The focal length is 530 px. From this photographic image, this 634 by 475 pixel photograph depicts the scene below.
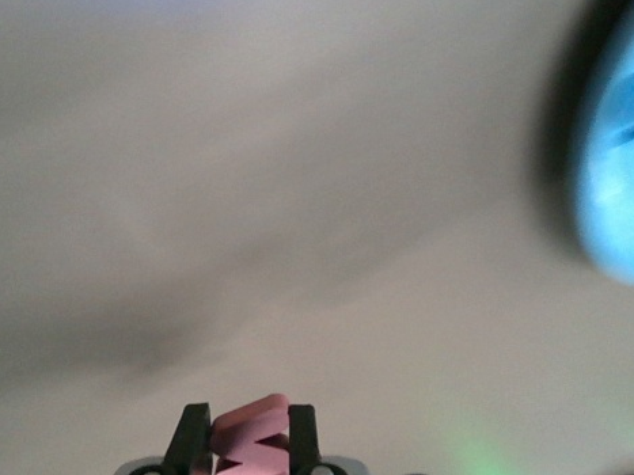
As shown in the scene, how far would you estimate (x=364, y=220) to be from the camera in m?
0.216

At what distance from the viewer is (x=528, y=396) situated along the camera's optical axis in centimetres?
34.2

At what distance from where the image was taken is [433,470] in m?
0.354

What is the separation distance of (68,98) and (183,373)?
0.422 ft

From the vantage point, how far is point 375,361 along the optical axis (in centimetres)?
26.9

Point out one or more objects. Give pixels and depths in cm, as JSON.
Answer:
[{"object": "pink w-shaped letter", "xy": [250, 460], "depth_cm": 14.7}]

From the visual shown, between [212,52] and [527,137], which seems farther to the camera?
[527,137]

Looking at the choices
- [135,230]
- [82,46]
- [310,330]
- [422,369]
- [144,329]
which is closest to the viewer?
[82,46]

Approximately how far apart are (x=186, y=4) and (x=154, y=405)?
0.557 ft

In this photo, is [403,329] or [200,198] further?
[403,329]

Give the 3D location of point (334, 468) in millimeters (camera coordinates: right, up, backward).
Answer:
(4, -52, -118)

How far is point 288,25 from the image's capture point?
164 millimetres

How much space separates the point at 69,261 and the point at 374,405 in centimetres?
18.2

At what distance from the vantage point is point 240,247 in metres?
0.203

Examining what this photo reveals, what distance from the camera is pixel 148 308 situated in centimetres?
20.3

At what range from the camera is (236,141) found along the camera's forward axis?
0.179 meters

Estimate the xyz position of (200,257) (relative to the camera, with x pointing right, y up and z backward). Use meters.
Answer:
(-0.045, -0.008, -0.198)

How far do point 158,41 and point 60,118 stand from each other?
0.124ft
